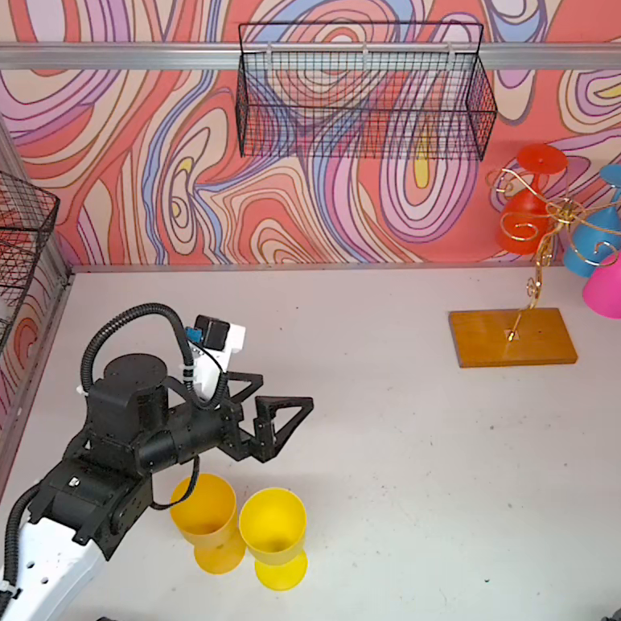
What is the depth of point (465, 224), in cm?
120.2
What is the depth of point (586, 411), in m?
1.024
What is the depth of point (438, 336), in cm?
112.3
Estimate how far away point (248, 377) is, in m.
0.720
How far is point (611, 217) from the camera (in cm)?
94.1
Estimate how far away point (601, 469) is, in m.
0.956
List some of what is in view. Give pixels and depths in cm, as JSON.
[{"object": "blue wine glass", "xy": [592, 233], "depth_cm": 95.5}, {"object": "orange wooden rack base", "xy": [517, 336], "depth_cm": 110.6}, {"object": "red wine glass", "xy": [526, 216], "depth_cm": 96.5}]
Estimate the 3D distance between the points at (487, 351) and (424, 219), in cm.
30.2
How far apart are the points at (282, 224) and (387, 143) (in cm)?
26.5
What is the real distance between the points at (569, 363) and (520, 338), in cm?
9.6
